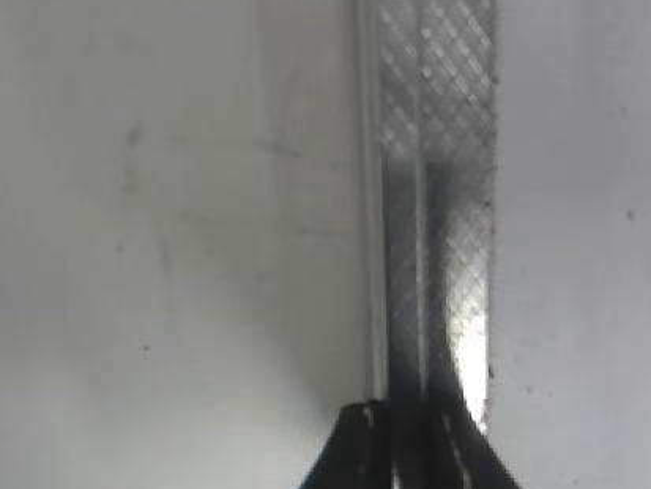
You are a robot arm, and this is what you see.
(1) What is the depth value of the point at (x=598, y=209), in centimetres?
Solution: Close to 10.8 cm.
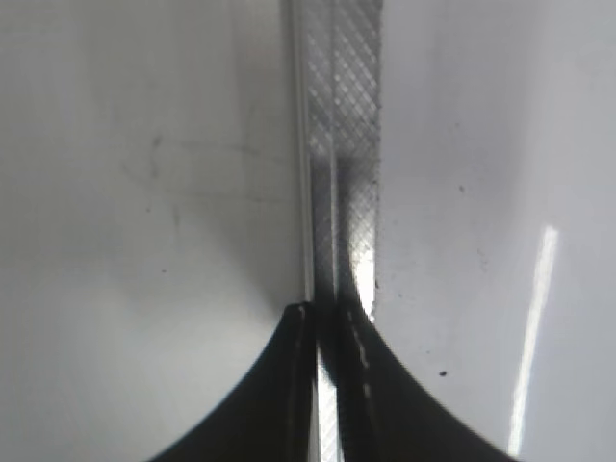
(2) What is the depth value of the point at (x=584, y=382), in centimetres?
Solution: Close to 14.0 cm.
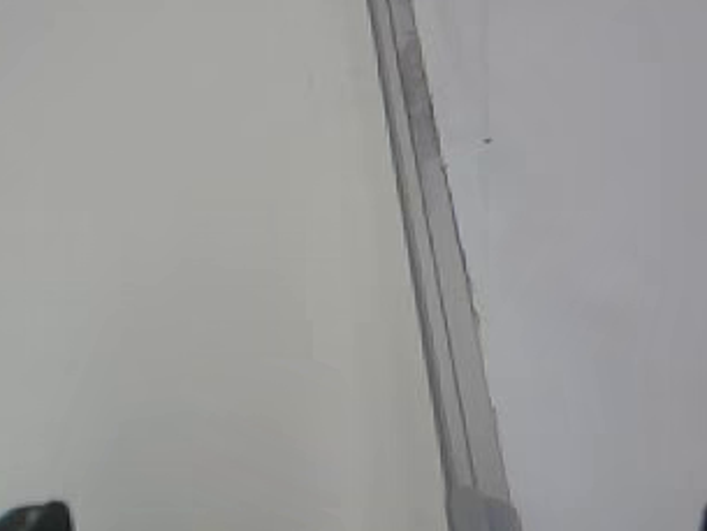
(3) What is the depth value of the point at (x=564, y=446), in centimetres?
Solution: Close to 37.6 cm.
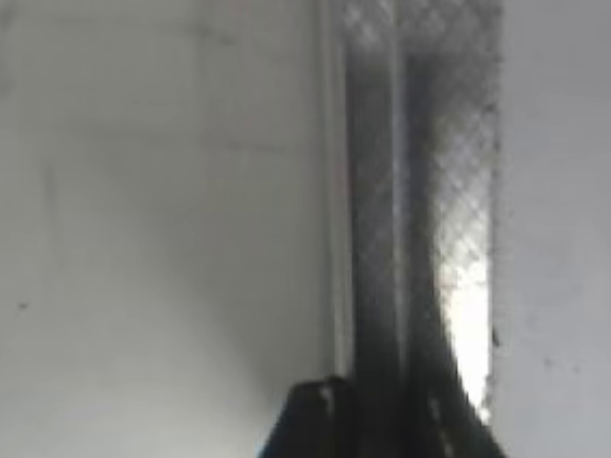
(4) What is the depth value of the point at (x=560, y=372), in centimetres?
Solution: Close to 12.1 cm.
